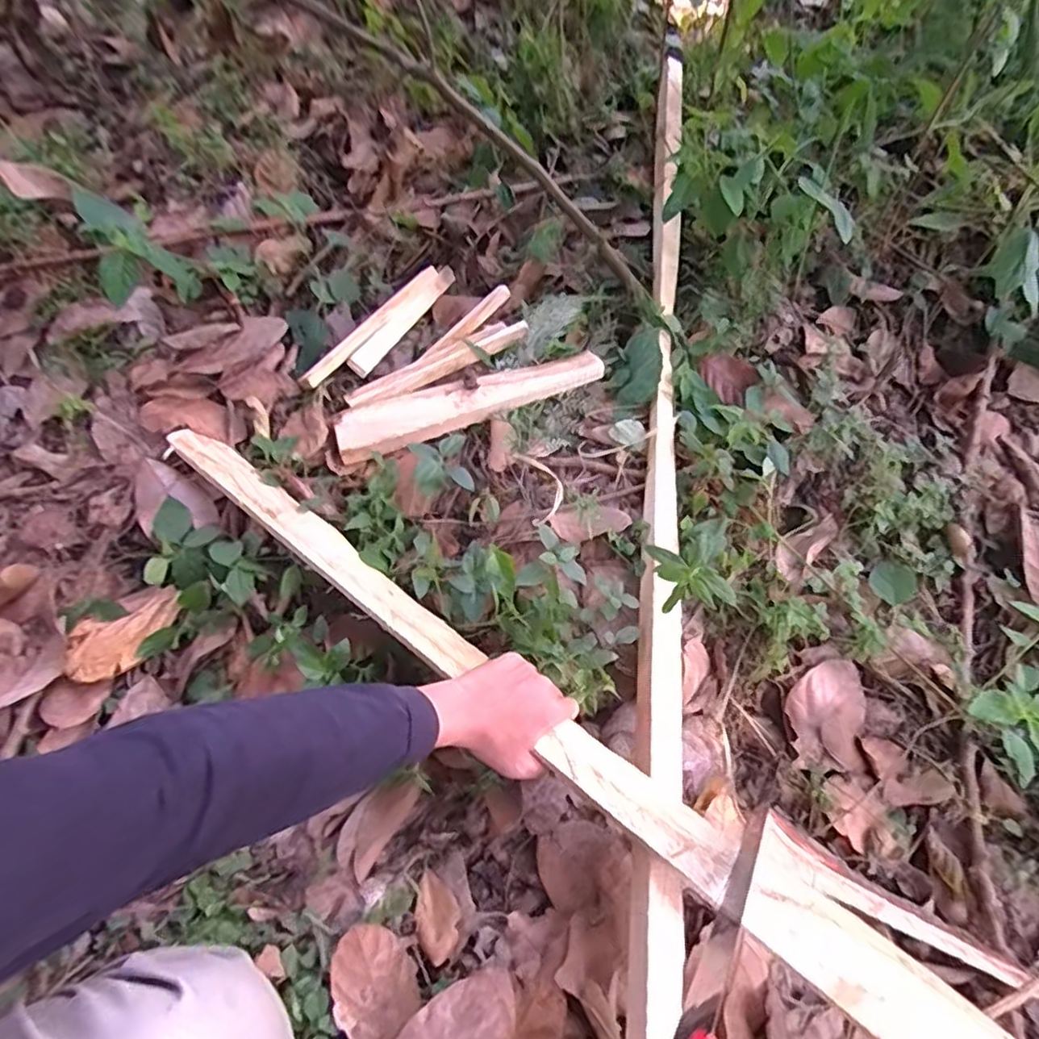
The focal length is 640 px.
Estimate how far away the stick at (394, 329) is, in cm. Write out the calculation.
Endpoints: (447, 267), (354, 373)
Physical size ~ 19.9 cm
Apparent size = sqrt((447 - 354)**2 + (373 - 267)**2) = 141 px
Depth = focal length * physical size / apparent size = 640 * 19.9 / 141 = 90.3 cm
